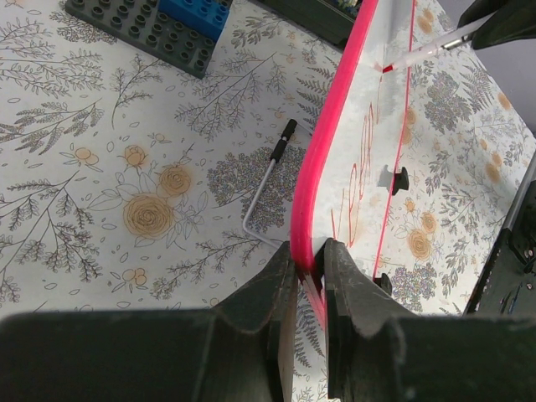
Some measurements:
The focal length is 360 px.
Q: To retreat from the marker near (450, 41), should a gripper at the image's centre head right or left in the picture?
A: Left.
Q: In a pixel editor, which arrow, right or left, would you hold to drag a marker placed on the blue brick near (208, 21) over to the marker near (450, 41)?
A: Right.
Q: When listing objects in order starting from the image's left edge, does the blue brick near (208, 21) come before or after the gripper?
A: Before.
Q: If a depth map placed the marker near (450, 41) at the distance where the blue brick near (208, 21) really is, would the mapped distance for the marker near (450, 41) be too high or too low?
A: Too high.
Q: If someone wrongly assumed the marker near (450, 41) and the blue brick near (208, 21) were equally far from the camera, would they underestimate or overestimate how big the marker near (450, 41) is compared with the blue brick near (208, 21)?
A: Overestimate.
